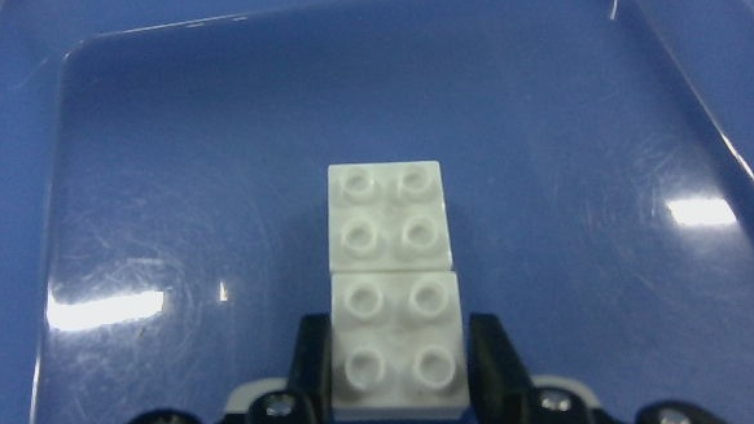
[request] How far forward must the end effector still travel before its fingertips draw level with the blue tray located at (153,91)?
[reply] approximately 6.1 cm
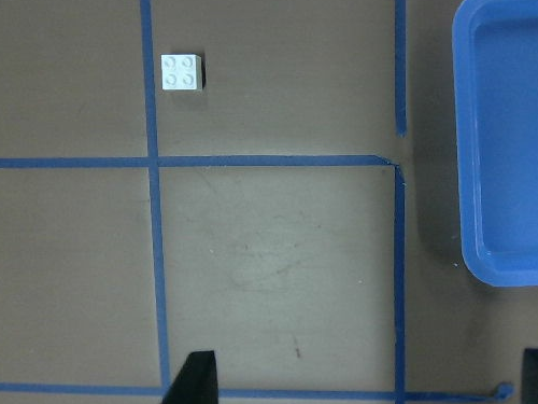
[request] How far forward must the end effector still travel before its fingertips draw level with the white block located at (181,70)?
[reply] approximately 32.2 cm
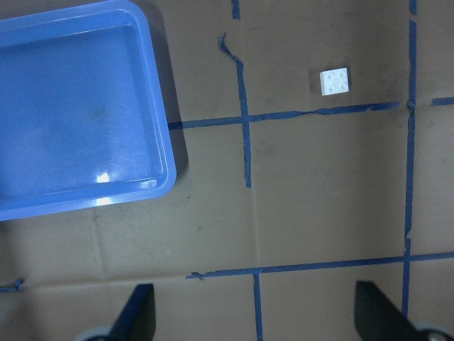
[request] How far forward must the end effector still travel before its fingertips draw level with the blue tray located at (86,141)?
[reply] approximately 33.4 cm
